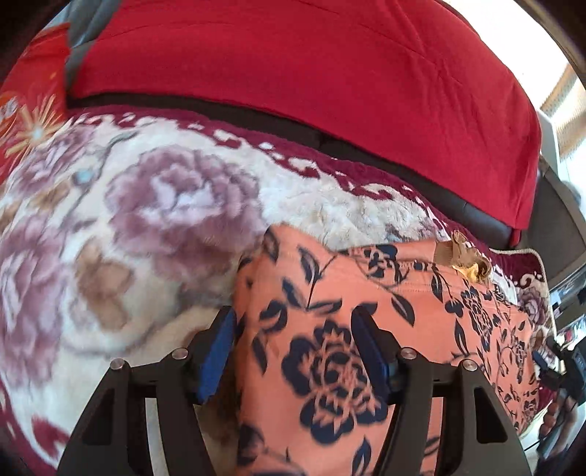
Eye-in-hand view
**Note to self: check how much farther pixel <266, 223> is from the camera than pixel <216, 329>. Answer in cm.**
Pixel <266, 223> is 9.9 cm farther back.

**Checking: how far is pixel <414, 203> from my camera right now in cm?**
It's 26.0 cm away.

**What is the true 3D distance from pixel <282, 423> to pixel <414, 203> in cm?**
28.2 cm or so.

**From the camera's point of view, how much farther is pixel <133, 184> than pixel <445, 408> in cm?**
Roughly 8.5 cm farther from the camera.

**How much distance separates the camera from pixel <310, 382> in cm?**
That's 9.9 cm.

